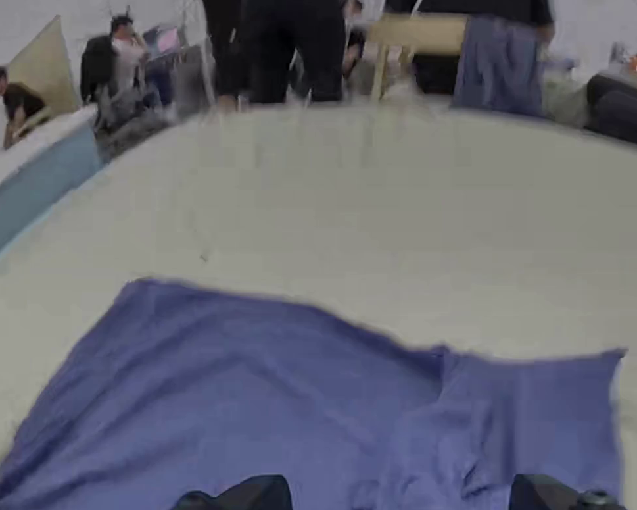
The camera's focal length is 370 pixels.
Pixel <176, 452> lies at roughly 267 millimeters from the camera.
As the crow flies, pixel <115, 279> to pixel <176, 452> is 305 millimeters.
The distance between the lens and pixel <532, 435> is 201 millimeters.
Between pixel <559, 331> and pixel <115, 279>, the nearer to the camera turns out to be pixel <559, 331>.
Of pixel <337, 83> and pixel <107, 296>, the camera is closer to pixel <107, 296>.
In camera coordinates, pixel <229, 91> has a depth of 1853 millimeters.
